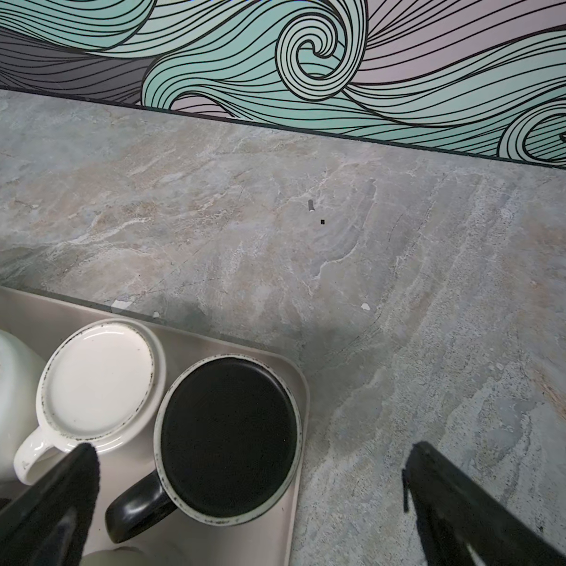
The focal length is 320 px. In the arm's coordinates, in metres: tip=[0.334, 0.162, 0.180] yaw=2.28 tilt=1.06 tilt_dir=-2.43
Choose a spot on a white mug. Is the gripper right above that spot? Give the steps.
White mug: at (100, 392)
Going straight down, the gripper lands at: (247, 479)
Gap right in the image: about -0.091 m
Gap up in the image: about 0.045 m
Image right, in the arm's axes = (cos(yaw), sin(yaw)) = (cos(2.28), sin(2.28)) = (-0.651, 0.759)
Image up, in the arm's axes = (-sin(yaw), cos(yaw)) = (-0.759, -0.651)
Move = gap right * image right + gap up * image up = -0.091 * (-0.651, 0.759) + 0.045 * (-0.759, -0.651) = (0.025, -0.098) m
Target = tip + move = (0.334, 0.162) + (0.025, -0.098) = (0.359, 0.064) m
Length of the move = sqrt(0.025^2 + (-0.098)^2) = 0.101 m
Lined up (within 0.02 m)? 0.101 >= 0.02, so no
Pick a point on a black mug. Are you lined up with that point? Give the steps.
Black mug: at (229, 429)
Going straight down, the gripper lands at: (247, 479)
Gap right in the image: about -0.009 m
Gap up in the image: about 0.021 m
Image right, in the arm's axes = (cos(yaw), sin(yaw)) = (cos(2.28), sin(2.28)) = (-0.651, 0.759)
Image up, in the arm's axes = (-sin(yaw), cos(yaw)) = (-0.759, -0.651)
Move = gap right * image right + gap up * image up = -0.009 * (-0.651, 0.759) + 0.021 * (-0.759, -0.651) = (-0.010, -0.021) m
Target = tip + move = (0.334, 0.162) + (-0.010, -0.021) = (0.324, 0.141) m
Length of the move = sqrt((-0.010)^2 + (-0.021)^2) = 0.023 m
Lined up (within 0.02 m)? 0.023 >= 0.02, so no
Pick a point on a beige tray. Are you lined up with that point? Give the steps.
Beige tray: at (40, 319)
Going straight down, the gripper lands at: (247, 479)
Gap right in the image: about -0.202 m
Gap up in the image: about 0.134 m
Image right, in the arm's axes = (cos(yaw), sin(yaw)) = (cos(2.28), sin(2.28)) = (-0.651, 0.759)
Image up, in the arm's axes = (-sin(yaw), cos(yaw)) = (-0.759, -0.651)
Move = gap right * image right + gap up * image up = -0.202 * (-0.651, 0.759) + 0.134 * (-0.759, -0.651) = (0.030, -0.241) m
Target = tip + move = (0.334, 0.162) + (0.030, -0.241) = (0.364, -0.079) m
Length of the move = sqrt(0.030^2 + (-0.241)^2) = 0.243 m
Lined up (within 0.02 m)? 0.243 >= 0.02, so no
